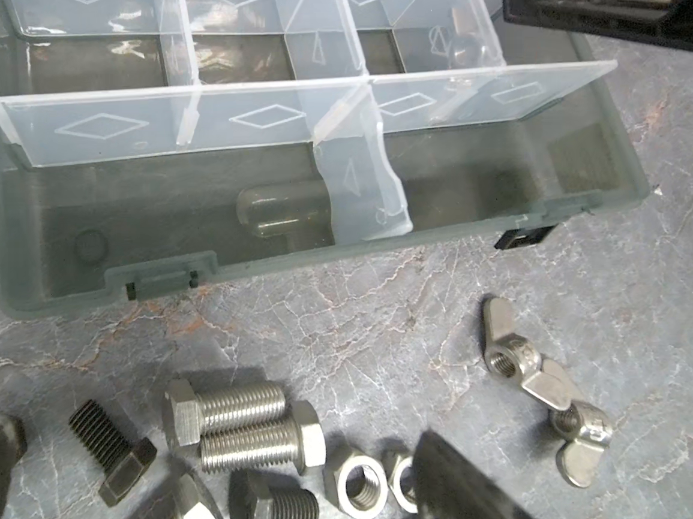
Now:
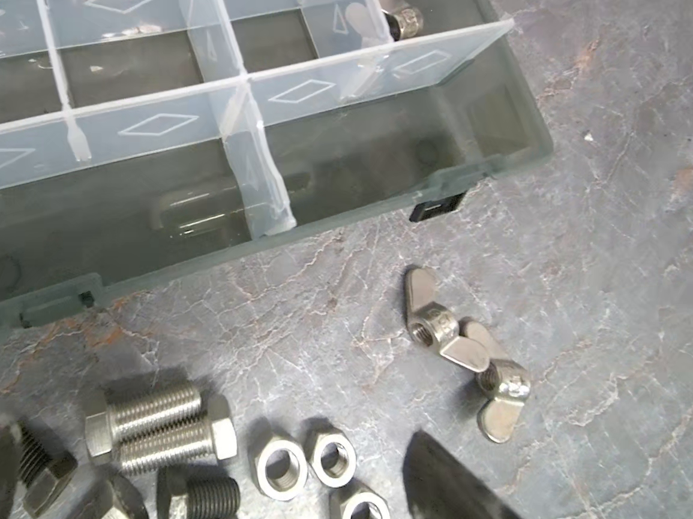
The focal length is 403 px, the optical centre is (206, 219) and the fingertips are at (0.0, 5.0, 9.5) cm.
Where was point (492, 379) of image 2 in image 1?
[571, 420]
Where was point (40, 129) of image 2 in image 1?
[165, 101]
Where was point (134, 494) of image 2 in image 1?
[207, 495]
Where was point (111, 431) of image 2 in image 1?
[199, 422]
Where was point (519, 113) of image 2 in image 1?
[612, 154]
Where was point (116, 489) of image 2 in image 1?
[198, 485]
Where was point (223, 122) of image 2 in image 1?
[320, 125]
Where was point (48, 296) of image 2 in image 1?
[160, 269]
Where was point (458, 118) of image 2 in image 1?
[538, 155]
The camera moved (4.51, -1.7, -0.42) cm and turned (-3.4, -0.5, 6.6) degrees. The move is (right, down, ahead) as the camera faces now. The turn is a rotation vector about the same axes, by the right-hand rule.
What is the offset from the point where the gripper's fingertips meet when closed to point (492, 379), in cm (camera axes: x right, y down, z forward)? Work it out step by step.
Same point in image 1: (571, 420)
Lens distortion: small
Without the rotation = (571, 420) rotated by (3.4, 0.5, -6.6) degrees = (588, 350)
Shift in x = 588 - 492 = 96 px
Pixels from centre = 588 - 206 = 382 px
Depth = (focal length * move right - pixels from centre * move ahead) / shift = (403 * 4.51 - 382 * (-0.42)) / 96 = (1817.53 - (-160.44)) / 96 = 1977.97 / 96 = 20.6 cm
Right of the camera ~ 14.6 cm
Down from the camera ~ 7.7 cm
Offset = (right, down, depth) - fingertips = (14.6, 7.7, 20.6) - (0.0, 5.0, 9.5) = (14.6, 2.7, 11.1) cm
Between the fingers? no
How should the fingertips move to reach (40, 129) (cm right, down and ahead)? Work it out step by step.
Same point in image 1: (165, 101)
Lens distortion: small
Without the rotation = (165, 101) rotated by (3.4, 0.5, -6.6) degrees = (153, 80)
Shift in x = 153 - 40 = 113 px
Pixels from centre = 153 - 206 = -53 px
Depth = (focal length * move right - pixels from centre * move ahead) / shift = (403 * 4.51 - (-53) * (-0.42)) / 113 = (1817.53 - 22.26) / 113 = 1795.27 / 113 = 15.9 cm
Right of the camera ~ -6.6 cm
Down from the camera ~ -3.4 cm
Offset = (right, down, depth) - fingertips = (-6.6, -3.4, 15.9) - (0.0, 5.0, 9.5) = (-6.6, -8.4, 6.4) cm
Between the fingers? no
